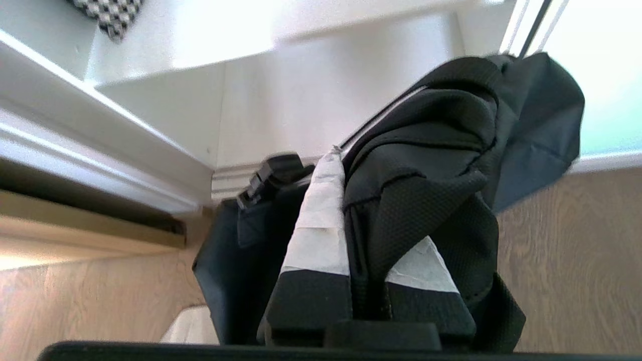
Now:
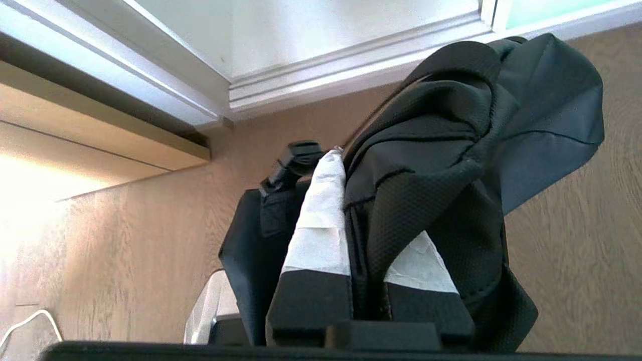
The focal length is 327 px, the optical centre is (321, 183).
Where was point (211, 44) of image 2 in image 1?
[198, 138]
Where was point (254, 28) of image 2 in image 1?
[242, 117]
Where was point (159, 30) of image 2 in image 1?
[146, 132]
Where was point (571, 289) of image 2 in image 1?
out of view
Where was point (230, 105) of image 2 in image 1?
[212, 195]
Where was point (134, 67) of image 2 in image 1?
[115, 172]
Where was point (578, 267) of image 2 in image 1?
out of view
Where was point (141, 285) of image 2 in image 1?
out of view
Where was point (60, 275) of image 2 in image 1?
out of view
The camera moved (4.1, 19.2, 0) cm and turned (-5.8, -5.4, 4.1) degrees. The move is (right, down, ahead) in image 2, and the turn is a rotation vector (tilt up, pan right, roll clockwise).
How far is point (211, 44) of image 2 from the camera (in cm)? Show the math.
Match in image 1: (198, 138)
Lens distortion: small
With the camera's turn undone = (198, 138) rotated by (5.8, 5.4, -4.1) degrees = (226, 113)
Disparity in y = 113 - 44 = 69 px
Pixels from centre = 113 - 183 = -70 px
Depth = (focal length * move down - pixels from centre * move ahead) / disparity = (327 * 19.2 - (-70) * 0) / 69 = (6278.4 - 0) / 69 = 6278.4 / 69 = 91.0 cm
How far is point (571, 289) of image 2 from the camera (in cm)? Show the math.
Match in image 1: out of view, so can't triangulate
Depth ≈ 73.3 cm
